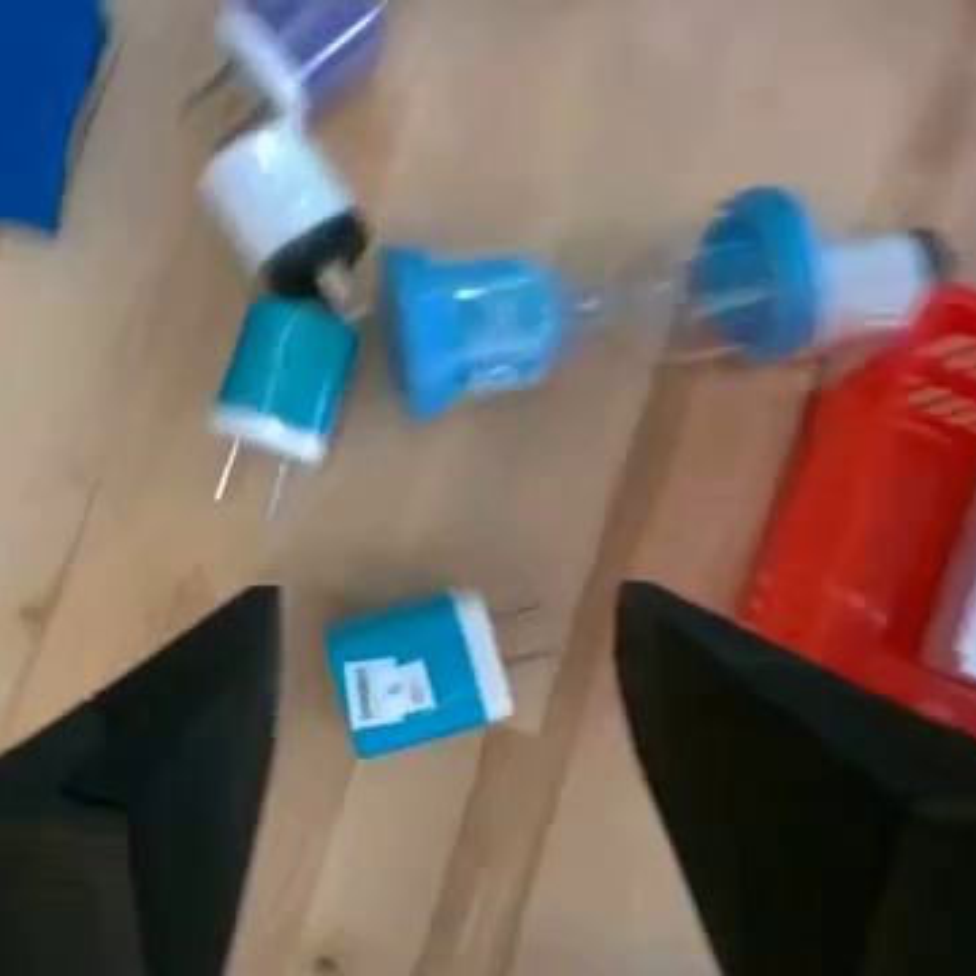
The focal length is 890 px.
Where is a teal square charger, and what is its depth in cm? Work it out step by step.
Pixel: (416, 673)
Opposite edges: (341, 694), (497, 648)
Span in the image = √((497 - 341)² + (694 - 648)²) = 163 px
True span ≈ 3.8 cm
Distance = focal length · true span / span in the image = 890 · 3.8 / 163 = 20.7 cm
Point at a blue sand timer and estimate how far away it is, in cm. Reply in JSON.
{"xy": [608, 299], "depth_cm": 24.3}
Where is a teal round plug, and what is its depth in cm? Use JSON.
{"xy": [280, 380], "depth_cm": 20.5}
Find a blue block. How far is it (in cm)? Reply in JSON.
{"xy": [9, 109], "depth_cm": 21.7}
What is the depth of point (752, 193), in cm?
21.4
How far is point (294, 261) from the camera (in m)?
0.209
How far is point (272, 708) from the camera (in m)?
0.097
